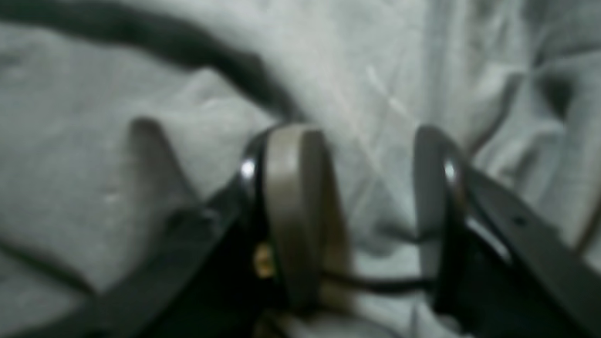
Prompt: So how far away from us is the spot at pixel column 514, row 159 in this picture?
Response: 10.9 cm

Prompt: Does the spot at pixel column 437, row 46 lie beyond 5 cm of the camera? Reply YES or NO.
Response: YES

Prompt: What's the depth to the spot at pixel column 550, row 107?
Response: 11.1 cm

Prompt: Please determine how far apart the spot at pixel column 550, row 107 and the spot at pixel column 514, row 159 are.
Response: 1.9 cm

Prompt: Give the depth of the spot at pixel column 481, row 131 relative to the camera.
Response: 11.4 cm

